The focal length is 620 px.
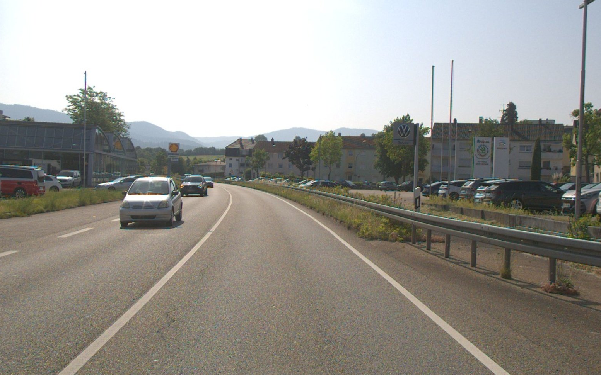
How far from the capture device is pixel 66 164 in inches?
3099

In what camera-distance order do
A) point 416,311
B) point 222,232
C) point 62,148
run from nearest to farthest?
point 416,311, point 222,232, point 62,148

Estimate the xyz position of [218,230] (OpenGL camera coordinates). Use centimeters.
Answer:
(-246, -123, -1879)

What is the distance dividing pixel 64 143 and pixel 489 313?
225 ft

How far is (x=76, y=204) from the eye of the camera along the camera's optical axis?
32.7m

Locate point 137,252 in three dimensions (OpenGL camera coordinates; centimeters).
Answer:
(-346, -131, -1322)

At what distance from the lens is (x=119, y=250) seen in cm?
1355

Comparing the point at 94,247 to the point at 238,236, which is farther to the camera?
the point at 238,236

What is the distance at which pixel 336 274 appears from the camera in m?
10.3

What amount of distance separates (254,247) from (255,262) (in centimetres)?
269

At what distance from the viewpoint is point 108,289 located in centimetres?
863

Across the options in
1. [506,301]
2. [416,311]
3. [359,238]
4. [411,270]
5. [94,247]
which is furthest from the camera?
[359,238]

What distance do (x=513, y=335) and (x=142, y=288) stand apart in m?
4.96

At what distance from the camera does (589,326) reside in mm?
6835

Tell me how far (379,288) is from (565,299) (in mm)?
2521

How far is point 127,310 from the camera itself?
7.16 metres

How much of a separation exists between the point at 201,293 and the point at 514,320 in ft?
13.0

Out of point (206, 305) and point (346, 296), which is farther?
point (346, 296)

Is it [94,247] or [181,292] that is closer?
[181,292]

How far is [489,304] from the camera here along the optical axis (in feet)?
26.2

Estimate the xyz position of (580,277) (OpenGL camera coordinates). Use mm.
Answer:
(4917, -1513, -11087)

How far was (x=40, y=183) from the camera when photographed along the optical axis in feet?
127

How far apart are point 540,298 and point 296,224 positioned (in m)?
13.3
